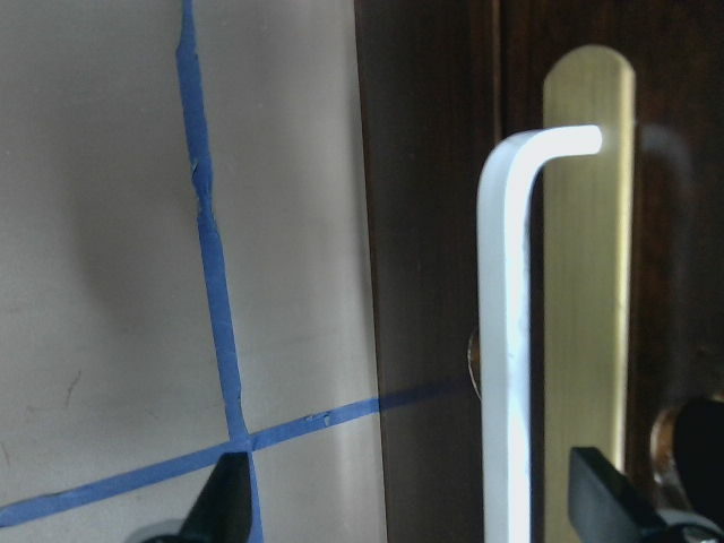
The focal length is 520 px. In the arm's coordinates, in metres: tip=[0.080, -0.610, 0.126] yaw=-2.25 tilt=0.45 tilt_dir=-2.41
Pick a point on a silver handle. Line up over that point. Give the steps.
Silver handle: pixel (506, 339)
Going straight down, the gripper lands at: (282, 344)
Error right in the image: about 0.018 m
Error up in the image: about 0.041 m
Image right, in the arm's axes = (cos(yaw), sin(yaw)) = (cos(-2.25), sin(-2.25)) = (-0.628, -0.778)
Image up, in the arm's axes = (-sin(yaw), cos(yaw)) = (0.778, -0.628)
Move = error right * image right + error up * image up = 0.018 * (-0.628, -0.778) + 0.041 * (0.778, -0.628) = (0.021, -0.040) m
New position = tip + move = (0.080, -0.610) + (0.021, -0.040) = (0.101, -0.650) m
Length of the move = sqrt(0.021^2 + (-0.040)^2) = 0.045 m
Lined up already (within 0.02 m)? 0.045 >= 0.02, so no
